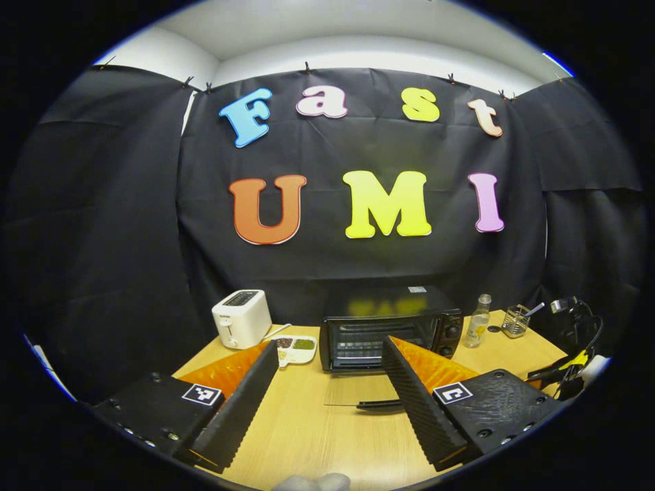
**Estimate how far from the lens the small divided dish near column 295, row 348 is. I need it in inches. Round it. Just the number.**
21

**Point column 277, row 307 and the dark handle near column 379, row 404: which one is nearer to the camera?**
dark handle near column 379, row 404

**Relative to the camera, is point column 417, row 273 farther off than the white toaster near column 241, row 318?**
yes

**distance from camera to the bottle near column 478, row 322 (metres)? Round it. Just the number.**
0.44

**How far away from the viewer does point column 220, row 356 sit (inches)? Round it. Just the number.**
19

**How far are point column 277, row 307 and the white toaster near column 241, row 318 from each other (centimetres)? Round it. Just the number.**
26

